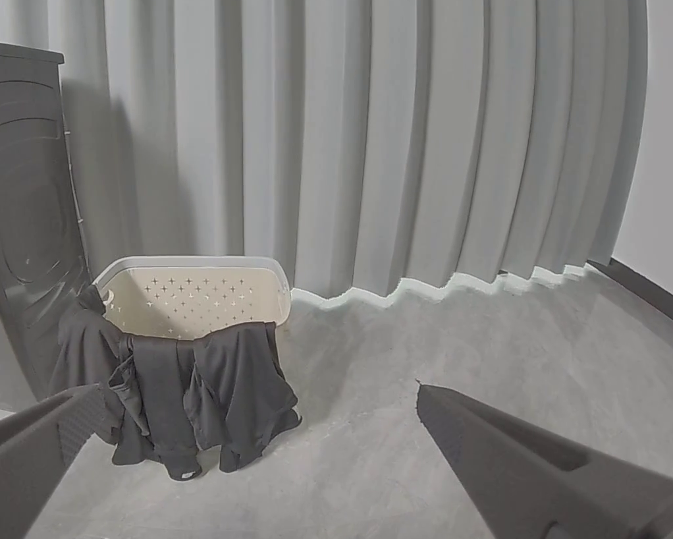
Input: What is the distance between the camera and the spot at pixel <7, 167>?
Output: 17.5 inches.
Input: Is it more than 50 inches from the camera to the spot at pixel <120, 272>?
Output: No.
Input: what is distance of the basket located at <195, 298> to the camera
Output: 29.5 inches.
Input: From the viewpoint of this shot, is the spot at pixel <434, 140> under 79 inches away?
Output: Yes.
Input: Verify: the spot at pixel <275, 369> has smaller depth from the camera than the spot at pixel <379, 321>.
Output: Yes.
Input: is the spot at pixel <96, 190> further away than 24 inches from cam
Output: Yes.
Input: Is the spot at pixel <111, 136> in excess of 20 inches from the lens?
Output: Yes.
